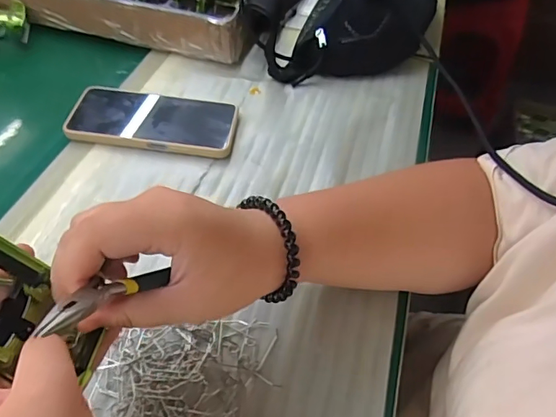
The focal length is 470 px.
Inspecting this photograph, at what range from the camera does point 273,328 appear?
0.348m

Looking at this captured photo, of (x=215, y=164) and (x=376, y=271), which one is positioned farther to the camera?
(x=215, y=164)

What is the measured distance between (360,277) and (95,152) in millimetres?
284

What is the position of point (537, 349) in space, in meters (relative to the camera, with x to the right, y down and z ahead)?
(0.143, 0.077, 0.267)

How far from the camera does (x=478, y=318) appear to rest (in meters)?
0.337

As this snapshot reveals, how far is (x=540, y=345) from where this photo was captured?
10.52 inches

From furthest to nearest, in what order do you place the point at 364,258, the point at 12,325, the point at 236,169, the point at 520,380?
1. the point at 236,169
2. the point at 364,258
3. the point at 520,380
4. the point at 12,325

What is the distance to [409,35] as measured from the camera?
582 millimetres

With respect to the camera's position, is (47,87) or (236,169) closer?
(236,169)

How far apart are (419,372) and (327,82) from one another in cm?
33.2

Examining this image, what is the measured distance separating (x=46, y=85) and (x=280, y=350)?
477 mm

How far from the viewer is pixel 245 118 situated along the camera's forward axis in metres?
0.503

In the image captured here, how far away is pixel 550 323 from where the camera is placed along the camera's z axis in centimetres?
27.2

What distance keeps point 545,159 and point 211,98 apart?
0.341m

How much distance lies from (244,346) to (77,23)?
1.489 feet

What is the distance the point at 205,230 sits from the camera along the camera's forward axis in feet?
0.785

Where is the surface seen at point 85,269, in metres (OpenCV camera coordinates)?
(-0.090, 0.028, 0.218)

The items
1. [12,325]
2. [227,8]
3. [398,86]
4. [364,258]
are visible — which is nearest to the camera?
[12,325]

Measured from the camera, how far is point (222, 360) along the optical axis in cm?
33.4

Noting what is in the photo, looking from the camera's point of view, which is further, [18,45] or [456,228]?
[18,45]

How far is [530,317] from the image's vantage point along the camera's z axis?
28.8cm

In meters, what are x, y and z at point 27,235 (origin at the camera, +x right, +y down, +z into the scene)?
(-0.215, 0.023, 0.397)

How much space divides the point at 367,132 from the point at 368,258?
0.225 m
